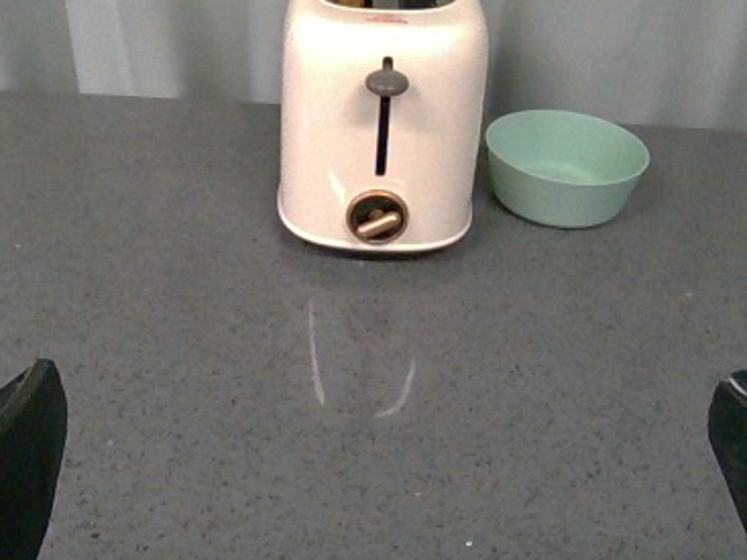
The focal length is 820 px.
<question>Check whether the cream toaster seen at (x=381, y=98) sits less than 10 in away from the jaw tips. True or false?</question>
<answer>False.</answer>
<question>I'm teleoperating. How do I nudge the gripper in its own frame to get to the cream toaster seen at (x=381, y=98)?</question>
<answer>Right 1.3 in, down 4.1 in, forward 14.5 in.</answer>
